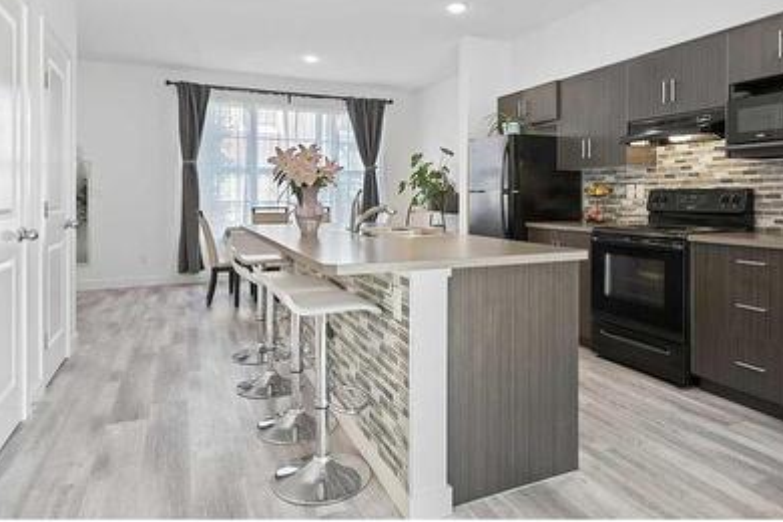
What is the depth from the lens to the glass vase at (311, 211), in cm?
313.1
